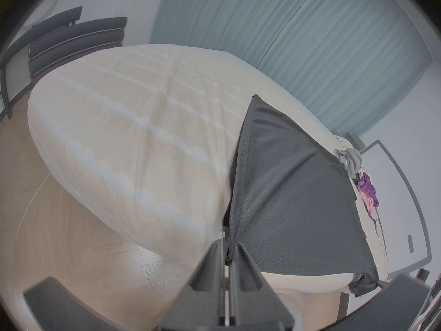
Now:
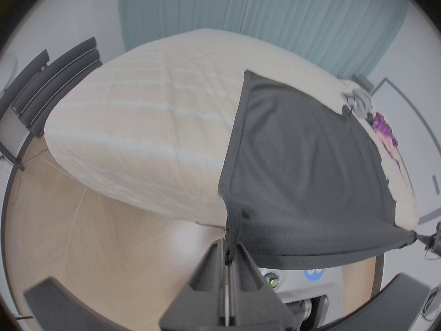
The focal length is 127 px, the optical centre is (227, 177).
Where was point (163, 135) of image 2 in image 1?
[127, 162]
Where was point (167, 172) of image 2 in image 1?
[121, 211]
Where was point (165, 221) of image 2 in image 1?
[122, 237]
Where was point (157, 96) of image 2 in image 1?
[142, 105]
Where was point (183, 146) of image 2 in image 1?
[148, 186]
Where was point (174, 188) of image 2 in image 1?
[128, 228]
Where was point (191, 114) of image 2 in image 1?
[172, 143]
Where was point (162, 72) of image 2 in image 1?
[163, 78]
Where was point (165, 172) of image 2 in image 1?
[118, 209]
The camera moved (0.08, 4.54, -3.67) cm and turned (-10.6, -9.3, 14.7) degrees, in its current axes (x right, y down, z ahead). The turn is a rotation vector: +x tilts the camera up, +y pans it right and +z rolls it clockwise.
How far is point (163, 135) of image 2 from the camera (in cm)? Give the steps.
Match in image 1: (127, 162)
Lens distortion: too large to triangulate
Depth by eye ≈ 16.3 cm
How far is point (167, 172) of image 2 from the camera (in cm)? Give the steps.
Match in image 1: (121, 211)
Lens distortion: too large to triangulate
Depth by eye ≈ 16.9 cm
